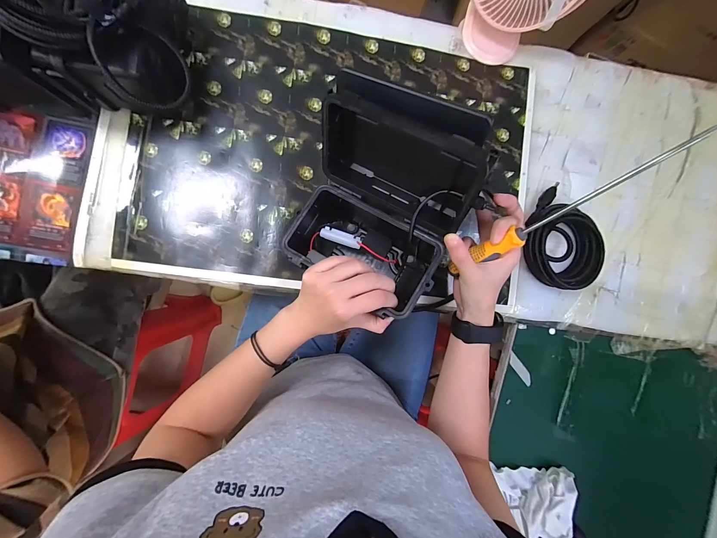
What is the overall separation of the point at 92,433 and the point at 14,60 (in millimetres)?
553

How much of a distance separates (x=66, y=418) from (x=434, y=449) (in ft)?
1.936

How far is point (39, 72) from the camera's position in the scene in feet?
1.065

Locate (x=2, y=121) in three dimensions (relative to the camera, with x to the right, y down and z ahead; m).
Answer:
(-0.465, -0.193, 0.395)

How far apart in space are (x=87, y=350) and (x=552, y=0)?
89.5 cm

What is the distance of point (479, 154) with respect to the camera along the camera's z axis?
0.290 metres

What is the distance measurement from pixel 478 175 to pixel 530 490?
46.4cm

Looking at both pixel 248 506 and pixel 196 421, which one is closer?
pixel 248 506

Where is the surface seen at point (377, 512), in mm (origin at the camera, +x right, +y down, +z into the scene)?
(13, 166, 207)

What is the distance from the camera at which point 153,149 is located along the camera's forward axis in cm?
42.4

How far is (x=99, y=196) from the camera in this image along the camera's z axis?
0.416 meters

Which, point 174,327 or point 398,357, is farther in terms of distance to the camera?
point 174,327

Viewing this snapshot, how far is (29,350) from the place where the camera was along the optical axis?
0.487 meters

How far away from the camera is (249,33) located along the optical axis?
1.445ft

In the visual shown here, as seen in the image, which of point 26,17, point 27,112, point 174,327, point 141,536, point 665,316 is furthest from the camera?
point 174,327

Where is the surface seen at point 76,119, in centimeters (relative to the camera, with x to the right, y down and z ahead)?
(-38.7, -20.5, 41.6)

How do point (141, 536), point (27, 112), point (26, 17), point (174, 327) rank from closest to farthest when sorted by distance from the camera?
1. point (141, 536)
2. point (26, 17)
3. point (27, 112)
4. point (174, 327)

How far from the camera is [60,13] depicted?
0.288m

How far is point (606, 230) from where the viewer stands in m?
0.468

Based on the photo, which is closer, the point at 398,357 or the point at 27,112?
the point at 27,112

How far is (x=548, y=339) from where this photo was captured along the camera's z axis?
1.555 ft

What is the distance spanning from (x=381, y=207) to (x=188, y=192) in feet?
0.910

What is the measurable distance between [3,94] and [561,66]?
790 millimetres
